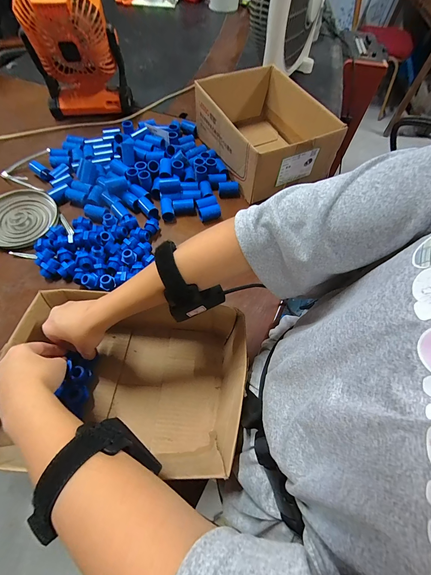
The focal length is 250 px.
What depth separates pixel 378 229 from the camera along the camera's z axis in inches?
7.09

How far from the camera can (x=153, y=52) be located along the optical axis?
895 mm

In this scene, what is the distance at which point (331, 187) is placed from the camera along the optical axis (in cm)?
19.8

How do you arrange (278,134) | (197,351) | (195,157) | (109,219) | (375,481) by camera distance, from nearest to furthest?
(375,481) < (197,351) < (109,219) < (195,157) < (278,134)

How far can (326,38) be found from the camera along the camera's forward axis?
0.966 meters

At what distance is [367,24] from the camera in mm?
1807

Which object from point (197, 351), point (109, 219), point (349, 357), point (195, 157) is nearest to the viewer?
point (349, 357)

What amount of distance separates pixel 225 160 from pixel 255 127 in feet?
0.666

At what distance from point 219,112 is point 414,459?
0.617 metres

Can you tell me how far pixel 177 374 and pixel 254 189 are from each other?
1.351 feet

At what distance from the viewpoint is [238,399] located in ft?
0.959

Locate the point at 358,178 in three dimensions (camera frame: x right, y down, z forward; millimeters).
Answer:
(104, -78, 187)

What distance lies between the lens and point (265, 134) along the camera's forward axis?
712 millimetres

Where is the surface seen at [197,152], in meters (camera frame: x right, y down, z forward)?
(-0.043, -0.322, 0.631)

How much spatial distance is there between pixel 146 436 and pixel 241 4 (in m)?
1.557

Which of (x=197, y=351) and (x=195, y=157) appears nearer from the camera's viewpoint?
(x=197, y=351)

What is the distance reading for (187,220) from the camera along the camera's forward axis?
55.8cm

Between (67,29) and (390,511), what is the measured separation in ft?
2.829

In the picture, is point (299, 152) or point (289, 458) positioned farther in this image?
point (299, 152)

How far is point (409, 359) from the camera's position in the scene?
0.442 ft

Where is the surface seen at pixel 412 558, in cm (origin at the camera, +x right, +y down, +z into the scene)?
(8.1, 11.2, 9.8)

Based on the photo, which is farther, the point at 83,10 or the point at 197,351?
the point at 83,10

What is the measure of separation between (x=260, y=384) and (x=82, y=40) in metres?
0.796
